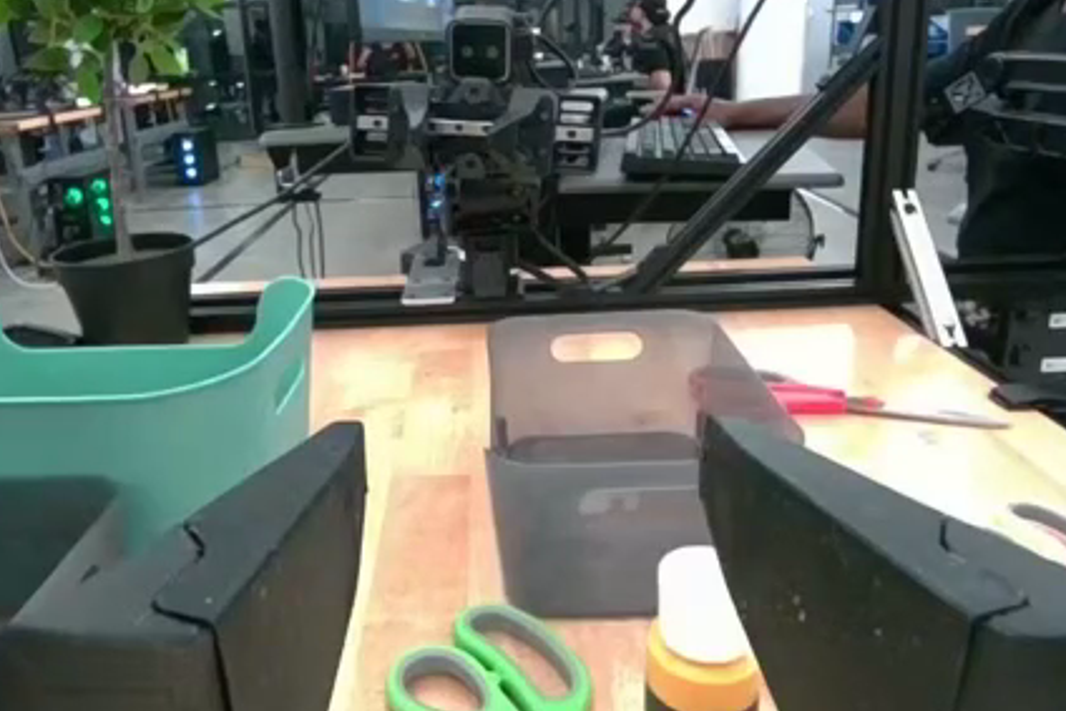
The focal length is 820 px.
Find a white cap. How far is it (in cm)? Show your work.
Location: (700, 621)
Edges: (674, 550), (713, 662)
Size in the image = √((713 - 674)² + (662 - 550)²) = 119 px
Physical size ≈ 3.4 cm
Distance = focal length × physical size / size in the image = 820 × 3.4 / 119 = 23.4 cm
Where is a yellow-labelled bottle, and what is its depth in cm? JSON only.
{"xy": [705, 687], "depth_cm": 23.0}
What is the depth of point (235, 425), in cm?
37.4
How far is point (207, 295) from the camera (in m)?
0.832
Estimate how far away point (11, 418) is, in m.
0.344
